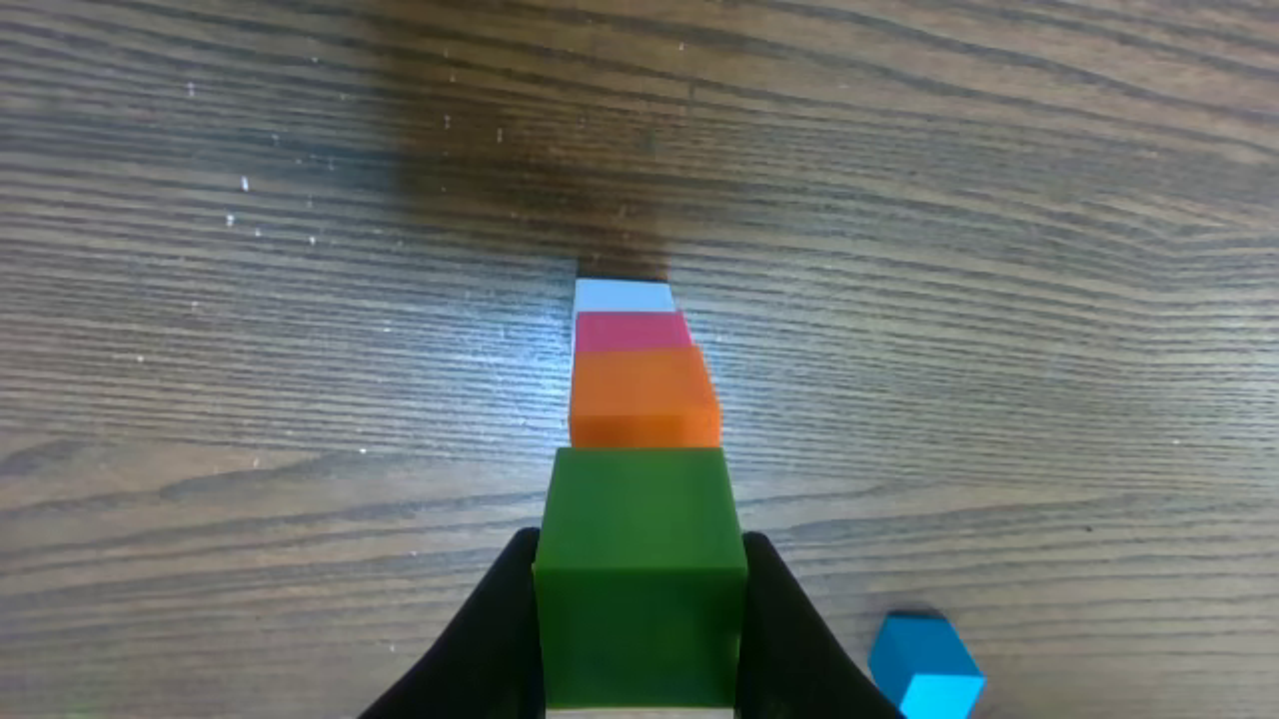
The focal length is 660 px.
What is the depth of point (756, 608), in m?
0.079
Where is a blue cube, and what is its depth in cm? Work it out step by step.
Position in the image: (924, 666)
Opposite edges: (870, 665), (976, 665)
Span in the image = 976 - 870 = 106 px
Actual span: about 3.6 cm
Depth = focal length * actual span / span in the image = 660 * 3.6 / 106 = 22.4 cm
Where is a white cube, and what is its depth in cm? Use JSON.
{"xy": [624, 298], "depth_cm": 17.1}
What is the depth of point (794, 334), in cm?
19.1
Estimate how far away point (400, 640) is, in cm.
23.0
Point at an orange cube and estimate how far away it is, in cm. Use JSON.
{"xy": [644, 402], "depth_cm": 11.5}
